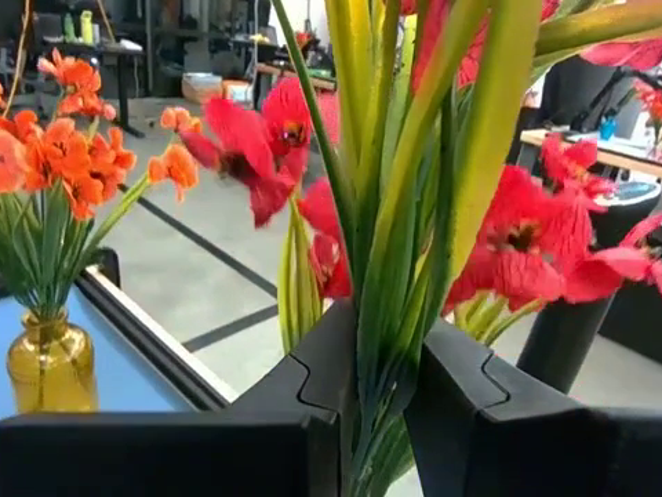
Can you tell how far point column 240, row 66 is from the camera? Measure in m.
5.08 m
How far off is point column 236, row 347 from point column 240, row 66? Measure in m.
4.13 m
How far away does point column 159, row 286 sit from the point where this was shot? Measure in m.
2.14 m
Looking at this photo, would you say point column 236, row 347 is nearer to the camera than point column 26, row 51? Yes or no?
yes
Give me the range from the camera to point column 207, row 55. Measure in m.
5.04 m
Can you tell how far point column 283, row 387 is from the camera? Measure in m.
0.06 m
